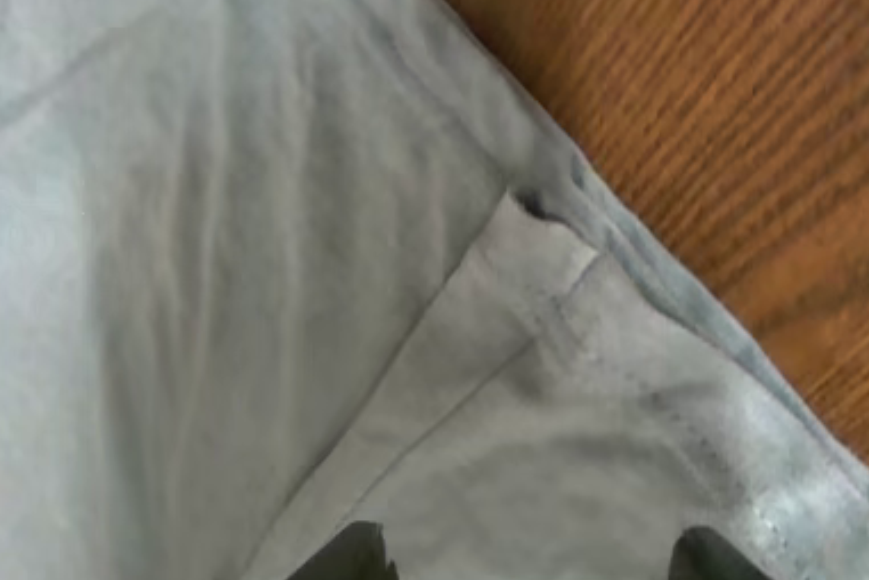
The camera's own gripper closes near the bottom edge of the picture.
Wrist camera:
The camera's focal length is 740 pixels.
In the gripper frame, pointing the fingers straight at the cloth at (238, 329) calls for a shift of 3 inches to the left and 1 inch down.
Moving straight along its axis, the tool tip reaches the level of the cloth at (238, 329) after 4 inches.
